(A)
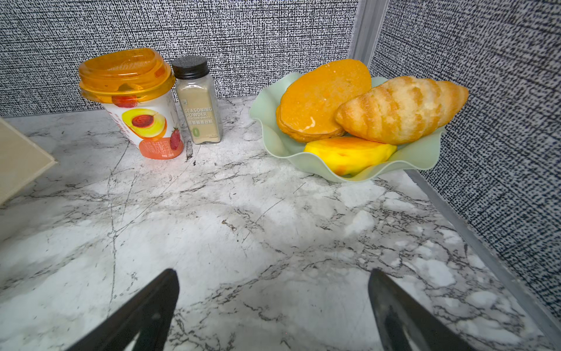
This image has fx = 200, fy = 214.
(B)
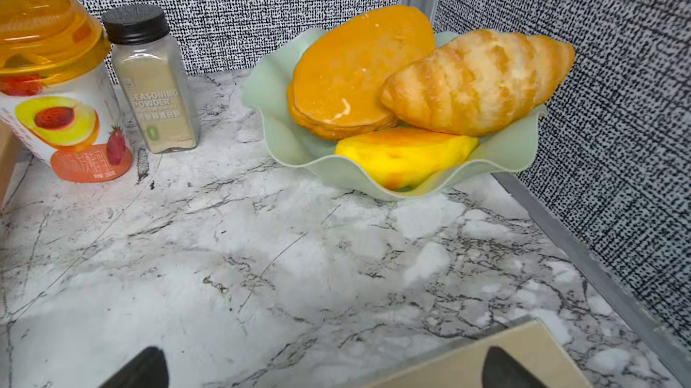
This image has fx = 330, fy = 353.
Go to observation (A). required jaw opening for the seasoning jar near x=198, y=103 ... 5 centimetres.
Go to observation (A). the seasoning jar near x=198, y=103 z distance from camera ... 26 centimetres.
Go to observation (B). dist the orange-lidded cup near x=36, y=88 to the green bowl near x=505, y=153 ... 31 centimetres.
